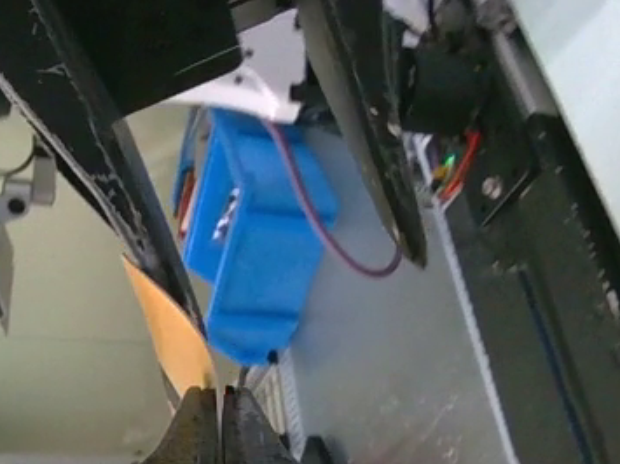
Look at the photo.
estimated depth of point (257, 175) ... 79.4 centimetres.
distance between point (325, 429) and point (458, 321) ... 26.4 centimetres.
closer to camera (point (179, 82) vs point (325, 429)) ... Point (179, 82).
